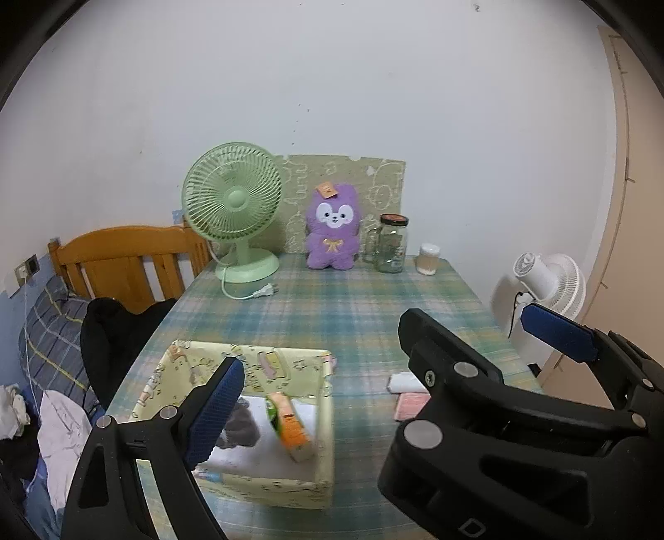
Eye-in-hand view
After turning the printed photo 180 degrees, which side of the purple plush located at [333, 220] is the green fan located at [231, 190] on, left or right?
Right

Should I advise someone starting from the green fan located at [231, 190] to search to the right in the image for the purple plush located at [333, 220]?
Yes

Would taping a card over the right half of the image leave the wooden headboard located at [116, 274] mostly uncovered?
Yes

